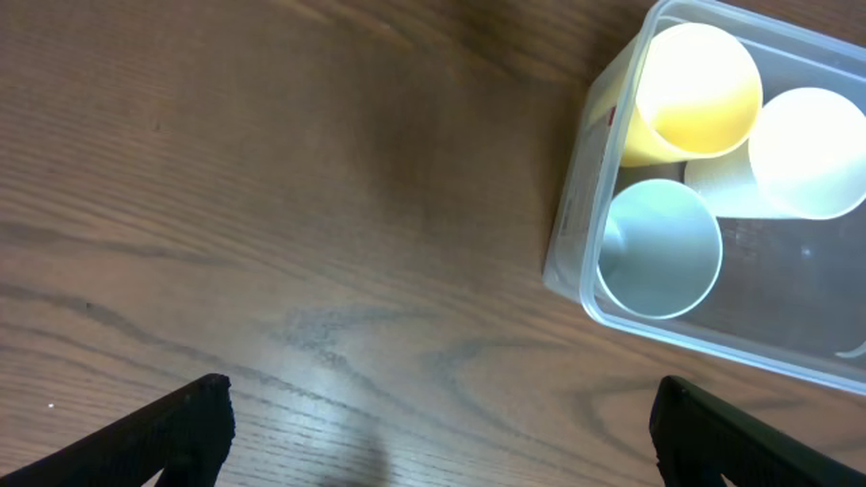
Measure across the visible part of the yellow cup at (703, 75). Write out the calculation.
Real span ≈ 7.8 cm
Opposite edges: (684, 160), (715, 27)
Span in the image = √((715 - 684)² + (160 - 27)²) = 137 px
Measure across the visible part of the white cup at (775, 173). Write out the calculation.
Real span ≈ 6.8 cm
Opposite edges: (775, 99), (775, 217)
Span in the image = 217 - 99 = 118 px
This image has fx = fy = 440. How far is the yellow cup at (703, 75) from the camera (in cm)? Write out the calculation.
Depth = focal length × real span / span in the image = 440 × 7.8 / 137 = 25.1 cm
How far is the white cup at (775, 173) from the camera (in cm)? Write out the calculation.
Depth = focal length × real span / span in the image = 440 × 6.8 / 118 = 25.4 cm
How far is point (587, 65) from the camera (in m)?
0.329
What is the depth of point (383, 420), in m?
0.310
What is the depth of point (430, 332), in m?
0.314
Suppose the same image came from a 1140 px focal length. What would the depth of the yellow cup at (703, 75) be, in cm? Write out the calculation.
Depth = focal length × real span / span in the image = 1140 × 7.8 / 137 = 64.9 cm
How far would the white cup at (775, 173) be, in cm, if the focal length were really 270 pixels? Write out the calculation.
Depth = focal length × real span / span in the image = 270 × 6.8 / 118 = 15.6 cm
